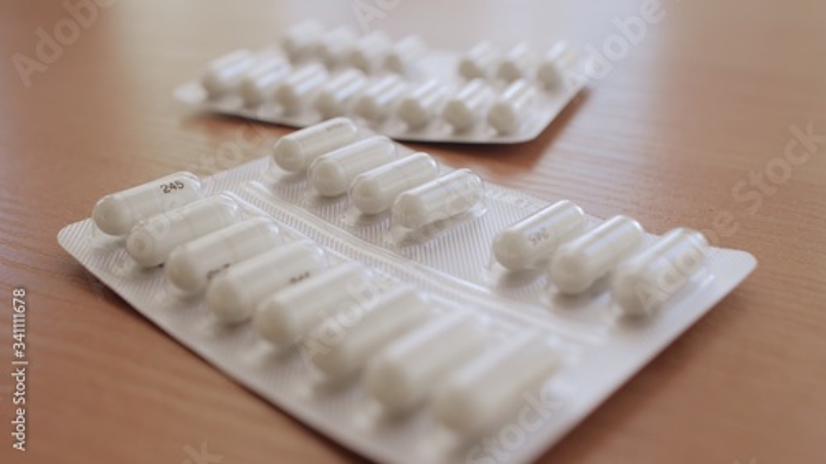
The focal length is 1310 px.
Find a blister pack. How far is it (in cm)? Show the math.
Position in the image: (394, 85)
Endpoints: (182, 85), (575, 91)
Size in pixels = √((575 - 182)² + (91 - 85)²) = 393 px
Real size ≈ 9.4 cm
Depth = focal length × real size / size in pixels = 1310 × 9.4 / 393 = 31.3 cm
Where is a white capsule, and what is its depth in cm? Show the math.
Position in the image: (494, 385)
Endpoints: (440, 421), (550, 349)
Size in pixels = √((550 - 440)² + (421 - 349)²) = 131 px
Real size ≈ 1.8 cm
Depth = focal length × real size / size in pixels = 1310 × 1.8 / 131 = 18.0 cm
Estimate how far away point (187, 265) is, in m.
0.208
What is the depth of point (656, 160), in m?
0.279
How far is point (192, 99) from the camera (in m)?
0.318
